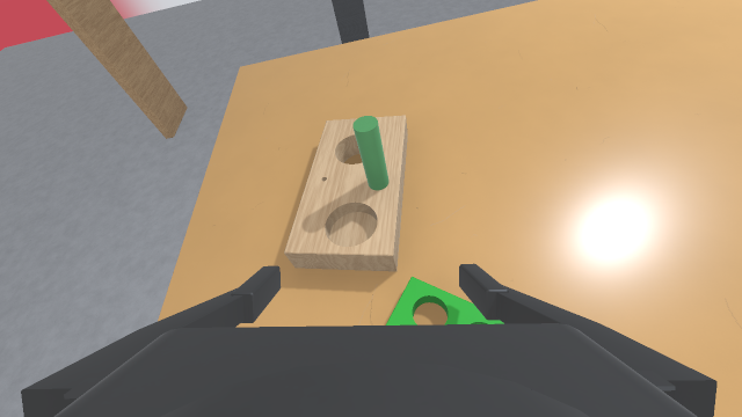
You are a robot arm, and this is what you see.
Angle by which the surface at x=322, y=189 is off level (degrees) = 0
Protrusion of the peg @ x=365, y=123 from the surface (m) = 0.05
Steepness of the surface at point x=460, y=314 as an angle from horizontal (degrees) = 0
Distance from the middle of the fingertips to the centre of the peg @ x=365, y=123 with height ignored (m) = 0.08
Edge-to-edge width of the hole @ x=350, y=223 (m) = 0.03
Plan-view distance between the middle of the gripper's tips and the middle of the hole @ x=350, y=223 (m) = 0.05
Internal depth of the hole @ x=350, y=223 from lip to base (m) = 0.01
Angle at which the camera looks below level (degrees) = 51
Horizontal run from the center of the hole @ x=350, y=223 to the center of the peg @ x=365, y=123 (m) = 0.04
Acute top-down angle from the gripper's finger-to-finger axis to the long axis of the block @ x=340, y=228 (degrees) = 82
